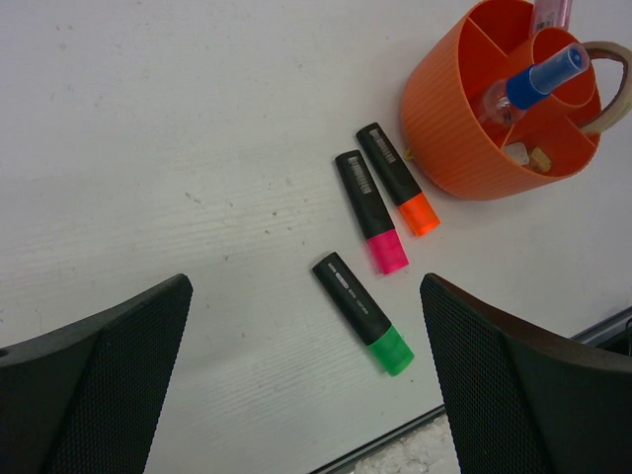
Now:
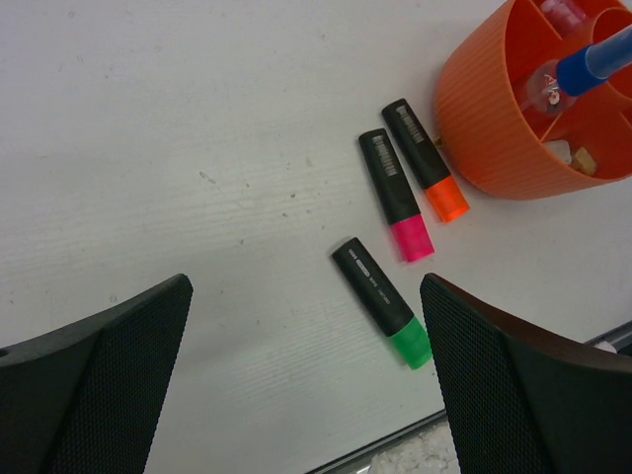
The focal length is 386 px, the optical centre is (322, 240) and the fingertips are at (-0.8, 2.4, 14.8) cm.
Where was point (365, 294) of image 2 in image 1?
[345, 306]
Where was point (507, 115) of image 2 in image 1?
[468, 128]
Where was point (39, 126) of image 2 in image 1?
[30, 151]
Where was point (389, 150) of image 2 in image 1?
[364, 170]
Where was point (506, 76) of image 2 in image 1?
[463, 93]
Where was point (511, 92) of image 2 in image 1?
[469, 108]
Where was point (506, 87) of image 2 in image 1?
[464, 104]
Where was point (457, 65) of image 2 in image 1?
[420, 85]
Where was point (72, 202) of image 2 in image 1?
[62, 223]
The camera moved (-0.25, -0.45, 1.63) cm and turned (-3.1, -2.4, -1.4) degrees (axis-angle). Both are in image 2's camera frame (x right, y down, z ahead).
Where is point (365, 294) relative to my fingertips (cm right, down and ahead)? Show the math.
Match in image 1: (345, 306)
Lens distortion: small
Corrected for the turn = (345, 306) rotated by (3.1, 2.4, 1.4) degrees = (360, 286)
Parallax in y = 286 - 294 = -8 px, too small to triangulate
Depth: about 27.6 cm
Right of the camera = (x - centre x) * depth / focal length = (365 - 322) * 27.6 / 386 = 3.1 cm
Down from the camera = (y - centre y) * depth / focal length = (294 - 240) * 27.6 / 386 = 3.9 cm
From the fingertips = (right, down, depth) - fingertips = (3.1, 3.9, 27.6) - (-0.8, 2.4, 14.8) = (3.9, 1.5, 12.8) cm
If I closed now, would that point be between the fingertips? no
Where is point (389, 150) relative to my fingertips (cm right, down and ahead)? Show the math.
Match in image 1: (364, 170)
Lens distortion: small
Corrected for the turn = (364, 170) rotated by (3.1, 2.4, 1.4) degrees = (383, 149)
Parallax in x = 383 - 389 = -6 px, too small to triangulate
Depth: about 29.5 cm
Right of the camera = (x - centre x) * depth / focal length = (389 - 322) * 29.5 / 386 = 5.1 cm
Down from the camera = (y - centre y) * depth / focal length = (150 - 240) * 29.5 / 386 = -6.9 cm
From the fingertips = (right, down, depth) - fingertips = (5.1, -6.9, 29.5) - (-0.8, 2.4, 14.8) = (5.9, -9.3, 14.7) cm
If I closed now, would that point be between the fingertips? no
